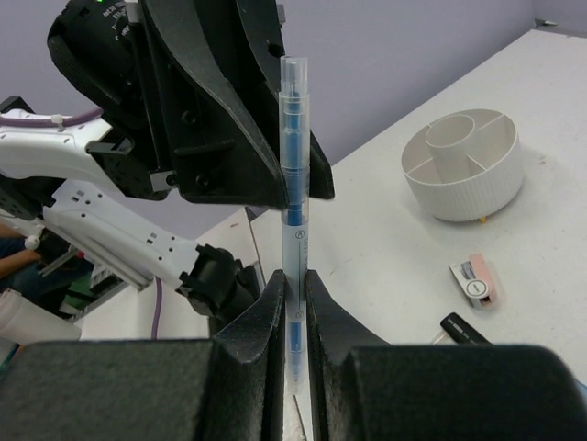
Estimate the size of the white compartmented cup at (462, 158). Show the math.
Actual span: about 14.2 cm
Edge pixels: (448, 115), (482, 217)
Span in pixels = sqrt((482 - 448)^2 + (217 - 115)^2) = 108 px
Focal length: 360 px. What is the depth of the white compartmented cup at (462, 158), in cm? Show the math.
Depth = focal length * actual span / span in pixels = 360 * 14.2 / 108 = 47.3 cm
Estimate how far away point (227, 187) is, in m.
0.166
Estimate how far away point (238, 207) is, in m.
0.830
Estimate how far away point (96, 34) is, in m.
0.222
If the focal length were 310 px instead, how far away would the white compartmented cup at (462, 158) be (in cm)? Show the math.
Depth = focal length * actual span / span in pixels = 310 * 14.2 / 108 = 40.8 cm
